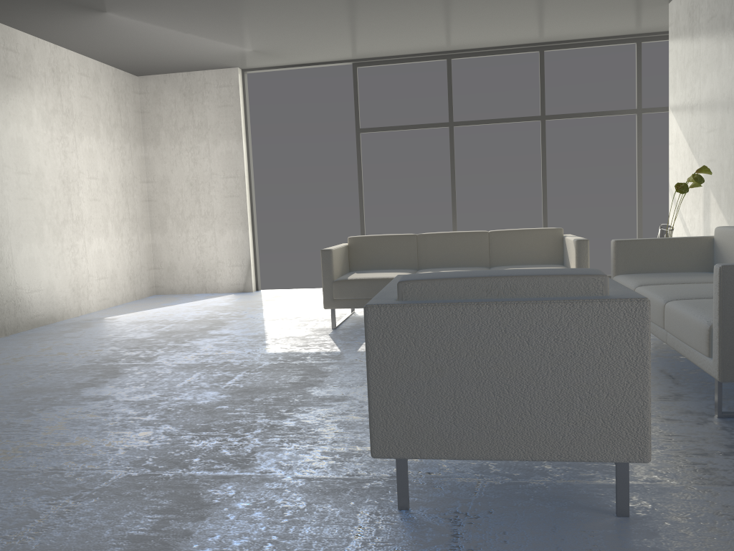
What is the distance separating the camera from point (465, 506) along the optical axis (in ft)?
5.93

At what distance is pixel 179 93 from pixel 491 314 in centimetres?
635

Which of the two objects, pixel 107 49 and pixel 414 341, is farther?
pixel 107 49

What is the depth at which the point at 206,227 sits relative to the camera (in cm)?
727

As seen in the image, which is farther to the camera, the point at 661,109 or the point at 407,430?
the point at 661,109

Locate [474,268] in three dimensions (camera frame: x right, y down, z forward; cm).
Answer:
(82, -5, 485)

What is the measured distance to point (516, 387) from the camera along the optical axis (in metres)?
1.70

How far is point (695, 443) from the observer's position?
2.19 m

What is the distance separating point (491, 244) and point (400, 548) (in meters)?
3.64

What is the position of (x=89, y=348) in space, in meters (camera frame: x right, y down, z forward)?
(-1.93, 0.51, 4.41)

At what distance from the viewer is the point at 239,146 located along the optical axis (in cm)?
710

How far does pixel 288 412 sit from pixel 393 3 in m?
3.67

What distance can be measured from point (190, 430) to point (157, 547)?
3.04 ft

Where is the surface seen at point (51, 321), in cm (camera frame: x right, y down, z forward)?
(-279, 41, 563)

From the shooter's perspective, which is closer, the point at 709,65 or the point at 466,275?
the point at 466,275

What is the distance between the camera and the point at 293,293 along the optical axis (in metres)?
7.00

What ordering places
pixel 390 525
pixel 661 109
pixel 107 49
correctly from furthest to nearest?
1. pixel 661 109
2. pixel 107 49
3. pixel 390 525

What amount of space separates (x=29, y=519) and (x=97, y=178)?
5.12 m

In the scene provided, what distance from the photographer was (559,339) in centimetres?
167

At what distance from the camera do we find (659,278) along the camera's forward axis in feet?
12.2

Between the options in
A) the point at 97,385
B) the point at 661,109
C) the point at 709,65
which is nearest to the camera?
the point at 97,385

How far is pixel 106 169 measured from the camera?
21.4 feet

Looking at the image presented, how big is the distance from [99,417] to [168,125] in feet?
16.7
